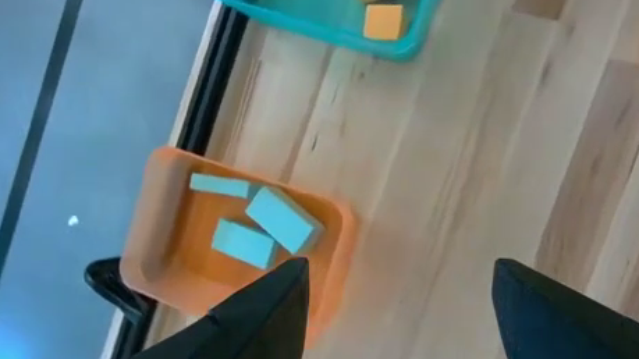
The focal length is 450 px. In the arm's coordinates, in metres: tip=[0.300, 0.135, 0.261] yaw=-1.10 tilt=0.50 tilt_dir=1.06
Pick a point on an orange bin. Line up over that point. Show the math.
Orange bin: at (156, 228)
Going straight down, the gripper lands at: (479, 246)
Error right in the image: about -0.284 m
Error up in the image: about 0.015 m
Image right, in the arm's axes = (cos(yaw), sin(yaw)) = (cos(-1.10), sin(-1.10)) = (0.454, -0.891)
Image up, in the arm's axes = (-sin(yaw), cos(yaw)) = (0.891, 0.454)
Move = error right * image right + error up * image up = -0.284 * (0.454, -0.891) + 0.015 * (0.891, 0.454) = (-0.116, 0.260) m
New position = tip + move = (0.300, 0.135) + (-0.116, 0.260) = (0.184, 0.395) m
Distance to move = sqrt((-0.116)^2 + 0.260^2) = 0.285 m
Already lined up (within 0.02 m)? 0.285 >= 0.02, so no
